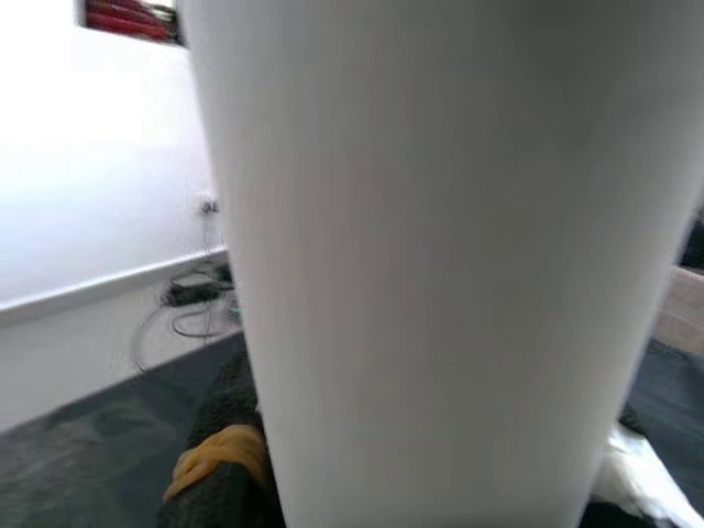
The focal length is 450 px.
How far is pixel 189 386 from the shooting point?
0.351 meters

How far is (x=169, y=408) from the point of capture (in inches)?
12.88

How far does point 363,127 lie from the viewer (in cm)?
4.6

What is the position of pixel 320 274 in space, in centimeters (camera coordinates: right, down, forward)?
(-0.4, 0.2, 5.0)

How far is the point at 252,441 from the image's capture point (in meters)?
0.069

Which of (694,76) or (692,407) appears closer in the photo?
(694,76)

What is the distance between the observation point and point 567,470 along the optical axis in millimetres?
61

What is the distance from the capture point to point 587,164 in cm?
4.5

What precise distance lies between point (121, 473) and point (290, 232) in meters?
0.301

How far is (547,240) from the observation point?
0.152 feet

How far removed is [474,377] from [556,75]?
0.033 m

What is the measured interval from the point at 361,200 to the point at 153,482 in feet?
0.984

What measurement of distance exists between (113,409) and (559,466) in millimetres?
337

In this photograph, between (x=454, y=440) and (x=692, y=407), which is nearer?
(x=454, y=440)

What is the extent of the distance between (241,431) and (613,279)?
0.187 feet

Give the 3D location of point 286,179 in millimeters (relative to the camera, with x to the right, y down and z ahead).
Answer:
(-7, -9, 48)

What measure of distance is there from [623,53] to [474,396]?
0.039m

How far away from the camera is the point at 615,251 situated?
0.155ft

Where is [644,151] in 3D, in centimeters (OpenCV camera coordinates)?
(3.0, -1.1, 4.5)

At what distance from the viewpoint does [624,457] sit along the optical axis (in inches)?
2.62
